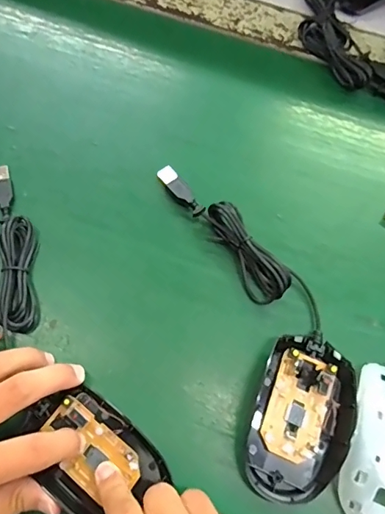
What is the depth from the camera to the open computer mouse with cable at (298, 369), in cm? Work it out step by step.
Opposite edges: (171, 167), (268, 499)
Actual size across the line of sight ~ 24.8 cm
Size in pixels = sqrt((268 - 171)**2 + (499 - 167)**2) = 346 px
Focal length ~ 450 px
Distance from the camera = focal length * actual size / size in pixels = 450 * 24.8 / 346 = 32.3 cm
